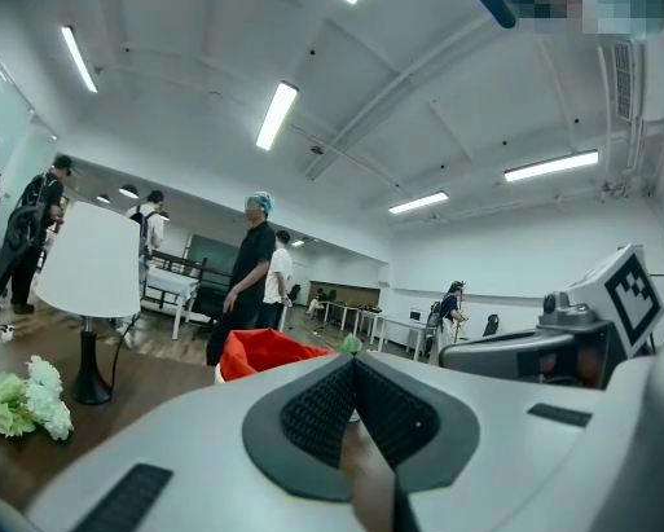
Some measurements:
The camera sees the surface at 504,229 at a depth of 2.92m.
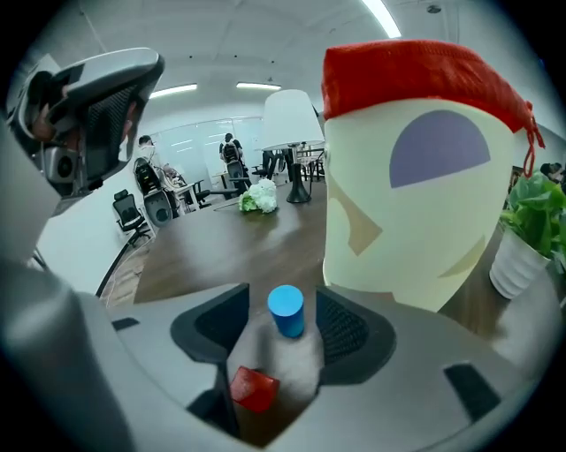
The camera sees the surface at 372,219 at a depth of 0.07m.
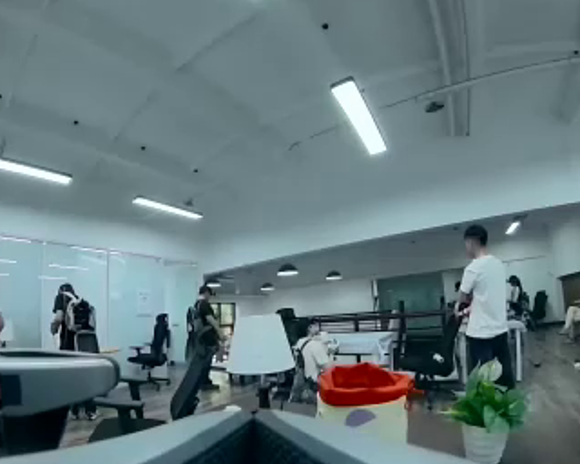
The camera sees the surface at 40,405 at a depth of 0.10m.
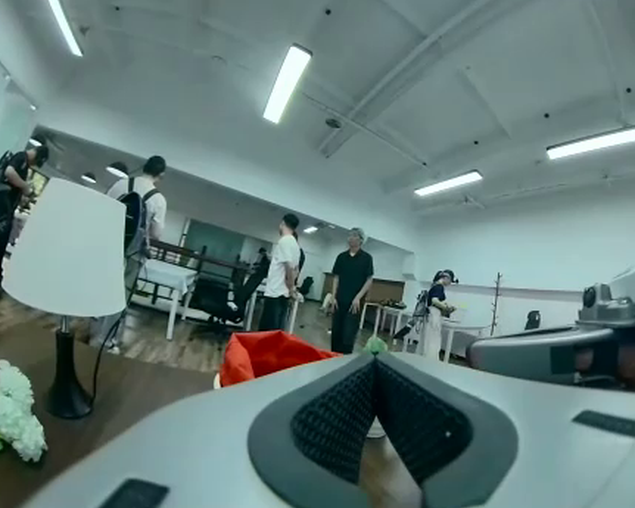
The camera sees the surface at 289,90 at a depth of 2.02m.
